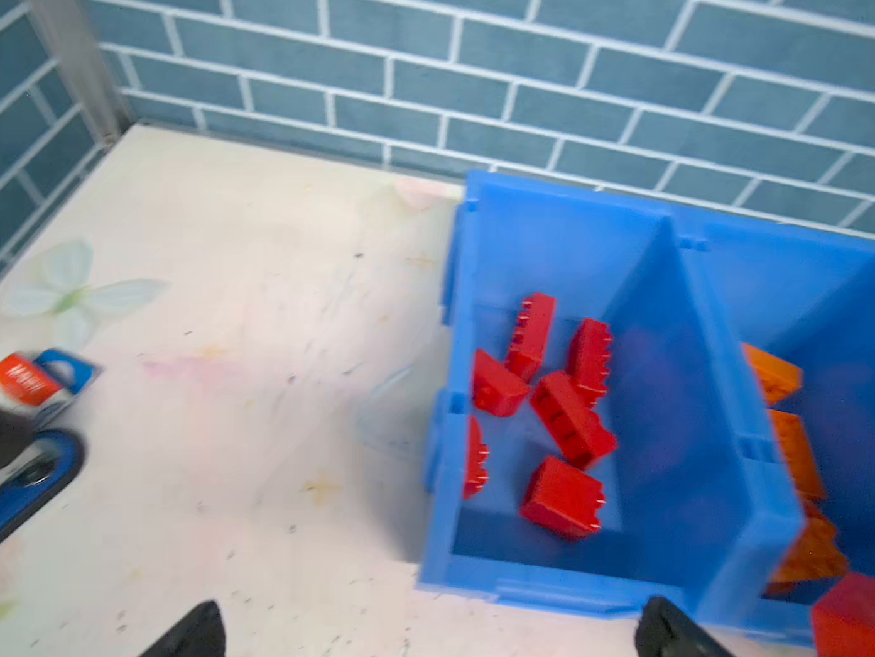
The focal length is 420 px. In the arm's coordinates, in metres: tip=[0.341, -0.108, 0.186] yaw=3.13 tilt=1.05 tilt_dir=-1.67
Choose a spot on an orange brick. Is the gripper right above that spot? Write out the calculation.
Orange brick: at (789, 428)
Spot straight below the gripper: (385, 639)
Error right in the image ≈ 0.294 m
Error up in the image ≈ 0.124 m
Image right, in the arm's axes = (cos(yaw), sin(yaw)) = (cos(3.13), sin(3.13)) = (-1.000, 0.012)
Image up, in the arm's axes = (-sin(yaw), cos(yaw)) = (-0.012, -1.000)
Move = error right × image right + error up × image up = 0.294 × (-1.000, 0.012) + 0.124 × (-0.012, -1.000) = (-0.295, -0.120) m
Goal = tip + move = (0.341, -0.108) + (-0.295, -0.120) = (0.046, -0.228) m
Length of the move = √((-0.295)² + (-0.120)²) = 0.318 m
Lined up (within 0.02 m)? 0.318 ≥ 0.02, so no
